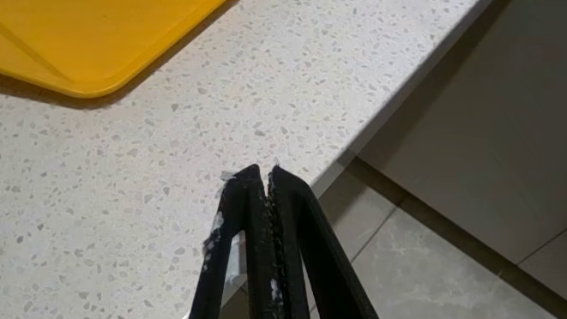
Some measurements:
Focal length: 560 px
Q: Checking: how far is point <400, 303> from my camera right now, in cm?
A: 114.4 cm
Q: which of point <561, 92> and point <497, 263> does the camera see from farther away
A: point <497, 263>
Q: Next, the distance between point <497, 263> and point <100, 51>. (Unit: cm)
A: 107.4 cm
Q: Depth of point <542, 207> from the viewer, in cm?
A: 94.7 cm
